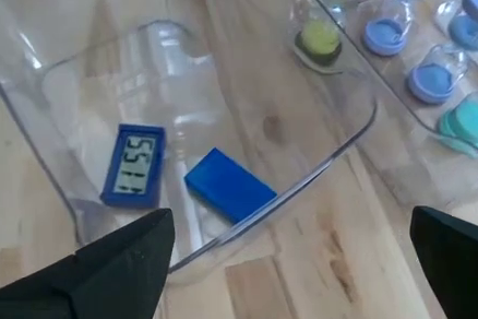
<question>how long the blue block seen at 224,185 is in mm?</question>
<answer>roughly 55 millimetres</answer>
